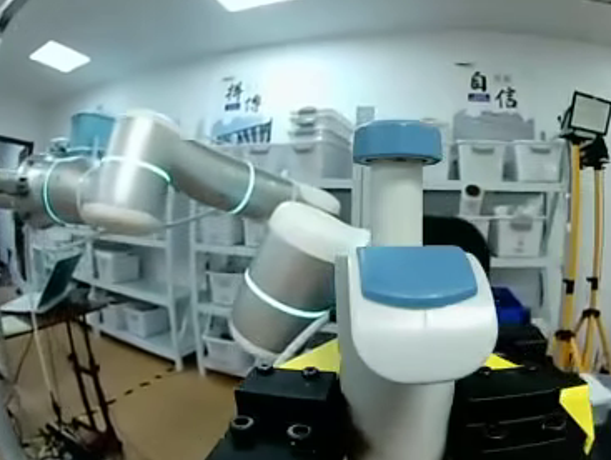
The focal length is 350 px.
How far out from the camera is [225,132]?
2879 millimetres

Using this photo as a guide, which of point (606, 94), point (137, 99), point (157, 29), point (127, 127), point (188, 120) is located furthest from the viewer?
point (137, 99)

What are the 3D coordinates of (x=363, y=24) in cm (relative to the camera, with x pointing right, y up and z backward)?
(36.4, 155.9, -232.7)

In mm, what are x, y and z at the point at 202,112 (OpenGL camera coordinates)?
(-981, 1021, -2983)

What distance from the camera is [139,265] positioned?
10.587ft

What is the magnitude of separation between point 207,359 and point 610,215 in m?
3.079

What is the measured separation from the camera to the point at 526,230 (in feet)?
5.175

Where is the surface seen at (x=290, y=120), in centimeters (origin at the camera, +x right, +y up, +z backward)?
(-11.2, 66.6, -211.2)

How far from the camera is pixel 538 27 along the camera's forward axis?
184.5 cm

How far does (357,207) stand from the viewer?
1.932 metres

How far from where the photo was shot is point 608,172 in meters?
1.782

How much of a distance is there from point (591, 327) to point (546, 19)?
2.148 meters

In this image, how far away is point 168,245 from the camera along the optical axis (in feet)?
7.825

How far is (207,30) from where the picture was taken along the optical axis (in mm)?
2555

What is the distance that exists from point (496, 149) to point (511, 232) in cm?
47.3

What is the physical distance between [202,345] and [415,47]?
270.2cm

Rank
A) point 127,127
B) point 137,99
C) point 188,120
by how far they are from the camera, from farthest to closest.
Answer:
point 137,99, point 188,120, point 127,127

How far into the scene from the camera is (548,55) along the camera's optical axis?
191.8 centimetres

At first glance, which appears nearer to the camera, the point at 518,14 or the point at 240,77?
the point at 518,14

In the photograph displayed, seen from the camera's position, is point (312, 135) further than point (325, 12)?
No

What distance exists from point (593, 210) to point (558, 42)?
4.434 ft

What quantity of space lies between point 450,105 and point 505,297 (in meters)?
1.379

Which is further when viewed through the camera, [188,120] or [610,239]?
[188,120]
